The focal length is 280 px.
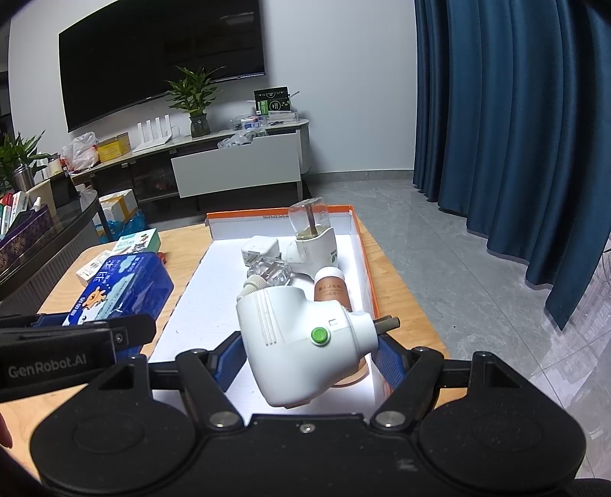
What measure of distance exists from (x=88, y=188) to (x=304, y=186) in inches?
51.81

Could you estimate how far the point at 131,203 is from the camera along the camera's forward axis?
1289 mm

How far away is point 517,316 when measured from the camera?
0.75 m

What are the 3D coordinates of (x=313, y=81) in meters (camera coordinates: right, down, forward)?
(0.030, -1.106, 1.420)

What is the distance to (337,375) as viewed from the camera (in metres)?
0.12

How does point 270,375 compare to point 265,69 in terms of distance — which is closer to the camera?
point 270,375

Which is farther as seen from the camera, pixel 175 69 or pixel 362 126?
pixel 362 126

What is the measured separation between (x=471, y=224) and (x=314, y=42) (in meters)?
1.33

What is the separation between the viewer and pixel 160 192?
141.3 centimetres

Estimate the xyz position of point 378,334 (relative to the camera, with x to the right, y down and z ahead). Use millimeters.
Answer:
(33, 31, 129)

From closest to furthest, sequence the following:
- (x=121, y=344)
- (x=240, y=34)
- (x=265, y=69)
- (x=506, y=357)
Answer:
(x=121, y=344) < (x=506, y=357) < (x=240, y=34) < (x=265, y=69)

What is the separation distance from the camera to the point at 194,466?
0.133 feet

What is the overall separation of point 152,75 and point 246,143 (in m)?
0.86

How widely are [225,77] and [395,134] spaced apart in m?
1.11

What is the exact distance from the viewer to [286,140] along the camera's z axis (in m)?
1.19

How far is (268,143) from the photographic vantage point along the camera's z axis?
119.2 centimetres

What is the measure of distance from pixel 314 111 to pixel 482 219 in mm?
1136

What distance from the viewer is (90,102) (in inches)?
47.29

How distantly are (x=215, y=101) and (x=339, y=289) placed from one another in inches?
65.12

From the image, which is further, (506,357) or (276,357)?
(506,357)

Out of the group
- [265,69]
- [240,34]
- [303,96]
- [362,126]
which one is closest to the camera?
[240,34]

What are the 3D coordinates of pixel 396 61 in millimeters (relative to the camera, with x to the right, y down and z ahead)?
(537, -1264, 1332)

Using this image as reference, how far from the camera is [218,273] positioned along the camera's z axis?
0.38 meters
